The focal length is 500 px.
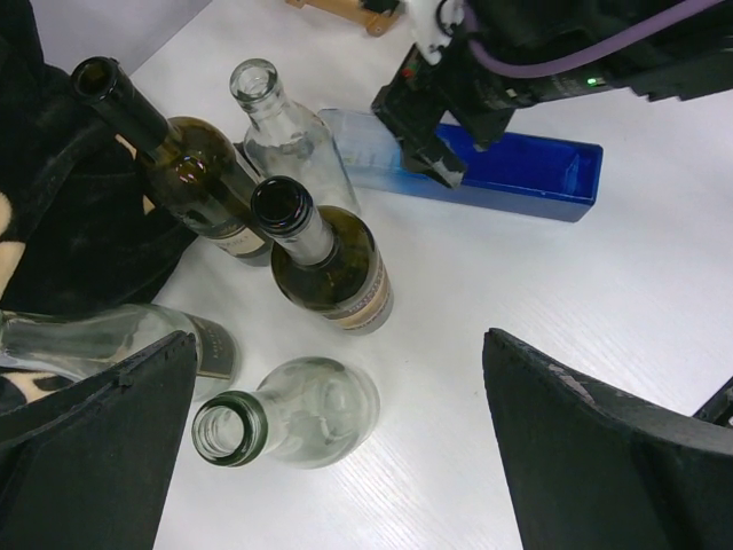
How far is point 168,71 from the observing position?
59.9 centimetres

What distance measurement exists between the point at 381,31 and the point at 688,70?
40.1cm

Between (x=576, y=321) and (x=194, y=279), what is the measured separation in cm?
39.6

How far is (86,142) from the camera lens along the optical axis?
40.4cm

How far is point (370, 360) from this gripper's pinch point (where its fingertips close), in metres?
0.354

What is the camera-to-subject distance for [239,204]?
0.391 m

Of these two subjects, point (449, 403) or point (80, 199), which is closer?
point (80, 199)

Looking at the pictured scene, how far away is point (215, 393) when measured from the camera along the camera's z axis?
1.622ft

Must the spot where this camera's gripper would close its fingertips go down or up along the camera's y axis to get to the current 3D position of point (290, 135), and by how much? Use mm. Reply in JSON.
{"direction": "up", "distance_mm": 111}

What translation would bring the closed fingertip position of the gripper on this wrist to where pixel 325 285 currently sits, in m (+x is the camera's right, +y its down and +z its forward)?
(-0.018, -0.012, 0.171)

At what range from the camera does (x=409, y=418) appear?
480mm

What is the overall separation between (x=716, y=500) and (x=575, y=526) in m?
0.040

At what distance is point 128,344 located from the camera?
0.333 m

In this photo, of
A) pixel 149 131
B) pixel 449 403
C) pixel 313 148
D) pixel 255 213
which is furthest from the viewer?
pixel 449 403

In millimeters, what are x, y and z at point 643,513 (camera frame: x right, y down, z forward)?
(39, 34, 72)

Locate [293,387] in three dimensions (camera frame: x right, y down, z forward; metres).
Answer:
(-0.044, 0.068, 0.296)

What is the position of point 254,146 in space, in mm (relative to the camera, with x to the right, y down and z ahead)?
(-75, -85, 326)

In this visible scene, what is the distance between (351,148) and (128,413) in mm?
431

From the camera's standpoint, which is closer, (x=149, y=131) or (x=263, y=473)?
(x=149, y=131)

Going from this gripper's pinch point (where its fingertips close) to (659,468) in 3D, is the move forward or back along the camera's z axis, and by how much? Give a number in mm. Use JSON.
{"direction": "back", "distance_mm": 81}

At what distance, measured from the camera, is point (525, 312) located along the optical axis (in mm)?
489

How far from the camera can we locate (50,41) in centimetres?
52.1

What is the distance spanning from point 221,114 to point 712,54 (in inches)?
19.14

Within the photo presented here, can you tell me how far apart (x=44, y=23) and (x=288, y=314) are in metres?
0.402

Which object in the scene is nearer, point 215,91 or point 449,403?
point 449,403

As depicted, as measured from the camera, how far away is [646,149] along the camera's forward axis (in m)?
0.511

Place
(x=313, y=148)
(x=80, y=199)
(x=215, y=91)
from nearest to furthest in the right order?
(x=313, y=148), (x=80, y=199), (x=215, y=91)
